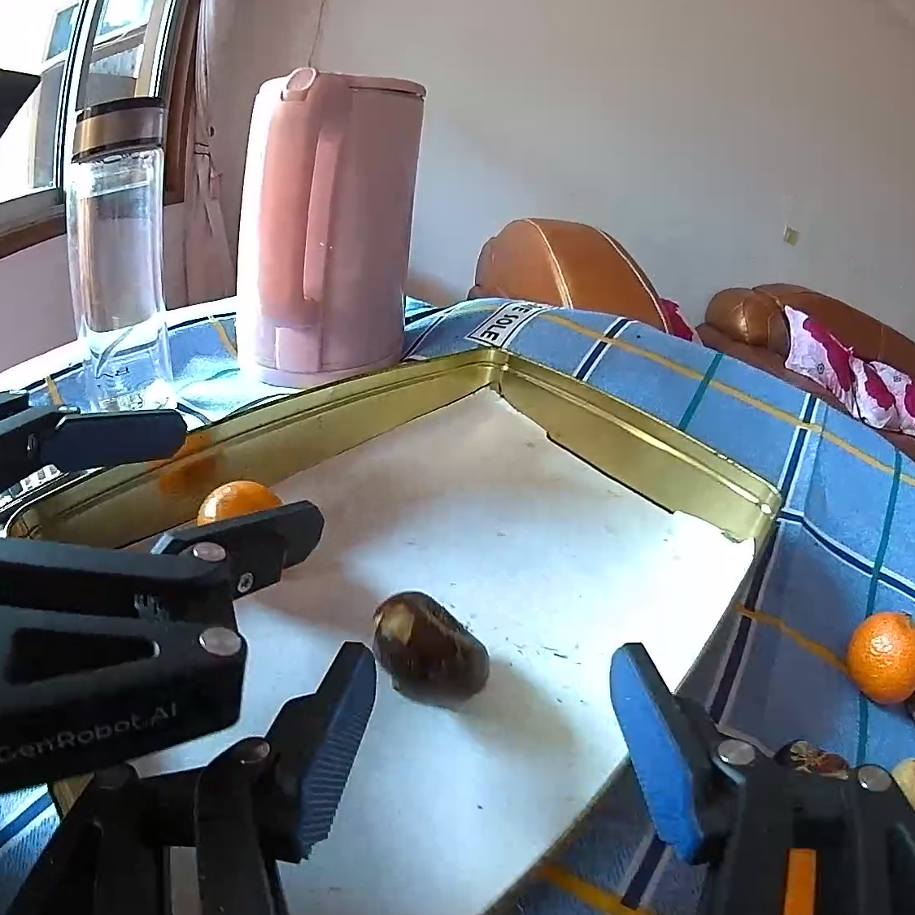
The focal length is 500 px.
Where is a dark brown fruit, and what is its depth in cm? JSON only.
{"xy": [436, 662], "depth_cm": 14.4}
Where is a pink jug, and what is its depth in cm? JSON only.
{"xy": [332, 141], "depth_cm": 21.5}
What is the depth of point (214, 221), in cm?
162.7
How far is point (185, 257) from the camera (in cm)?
163.0
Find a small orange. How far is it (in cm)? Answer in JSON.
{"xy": [888, 647], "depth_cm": 17.0}
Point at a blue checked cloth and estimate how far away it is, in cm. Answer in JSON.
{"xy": [870, 533], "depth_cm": 24.5}
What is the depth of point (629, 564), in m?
0.228
